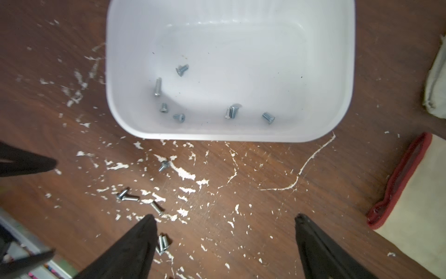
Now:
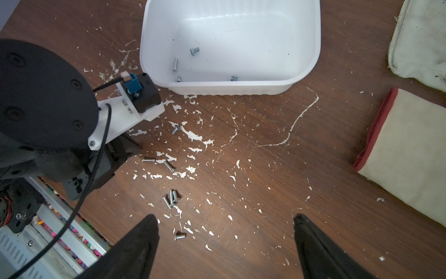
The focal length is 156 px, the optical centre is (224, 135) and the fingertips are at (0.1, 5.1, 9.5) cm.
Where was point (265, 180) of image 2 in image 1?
[267, 228]
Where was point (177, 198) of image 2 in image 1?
[168, 243]
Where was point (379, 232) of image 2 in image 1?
out of view
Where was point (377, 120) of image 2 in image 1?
[402, 170]
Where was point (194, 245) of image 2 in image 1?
out of view
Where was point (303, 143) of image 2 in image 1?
[313, 189]
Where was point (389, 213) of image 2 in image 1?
[398, 268]
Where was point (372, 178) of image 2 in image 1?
[389, 239]
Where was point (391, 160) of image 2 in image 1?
[413, 221]
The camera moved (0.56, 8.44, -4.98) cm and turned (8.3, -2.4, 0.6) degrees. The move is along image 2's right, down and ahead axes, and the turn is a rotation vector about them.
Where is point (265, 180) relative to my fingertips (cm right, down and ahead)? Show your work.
In image 1: (267, 228)
Lens distortion: small
Without the rotation = (267, 228) rotated by (-8.3, 2.4, -0.6) degrees = (280, 263)
Shift in y = 263 - 180 = 83 px
Pixels from centre = 263 - 135 = 128 px
Depth = (focal length · move down - pixels from centre · move ahead) / shift = (156 · 8.44 - 128 · (-4.98)) / 83 = (1316.64 - (-637.44)) / 83 = 1954.08 / 83 = 23.5 cm
Right of the camera ≈ 6.3 cm
Down from the camera ≈ 6.3 cm
Offset = (right, down, depth) - fingertips = (6.3, 6.3, 23.5) - (0.1, 5.1, 9.5) = (6.2, 1.2, 14.0) cm
Would the fingertips close on that exact spot? no
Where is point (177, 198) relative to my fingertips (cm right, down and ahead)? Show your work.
In image 1: (168, 243)
Lens distortion: small
Without the rotation = (168, 243) rotated by (-8.3, 2.4, -0.6) degrees = (170, 279)
Shift in y = 279 - 198 = 81 px
Pixels from centre = 279 - 135 = 144 px
Depth = (focal length · move down - pixels from centre · move ahead) / shift = (156 · 8.44 - 144 · (-4.98)) / 81 = (1316.64 - (-717.12)) / 81 = 2033.76 / 81 = 25.1 cm
Right of the camera ≈ -7.5 cm
Down from the camera ≈ 9.5 cm
Offset = (right, down, depth) - fingertips = (-7.5, 9.5, 25.1) - (0.1, 5.1, 9.5) = (-7.6, 4.4, 15.6) cm
Would the fingertips close on that exact spot? no
